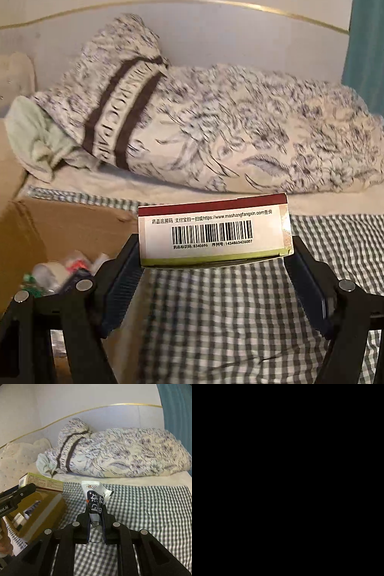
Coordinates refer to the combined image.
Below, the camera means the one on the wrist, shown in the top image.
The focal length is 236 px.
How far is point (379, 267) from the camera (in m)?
0.402
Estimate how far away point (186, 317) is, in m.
0.312
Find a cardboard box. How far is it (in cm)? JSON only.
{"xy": [33, 241], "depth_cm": 30.8}
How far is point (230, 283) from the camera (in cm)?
38.1
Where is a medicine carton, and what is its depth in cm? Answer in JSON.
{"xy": [215, 229], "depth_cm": 10.4}
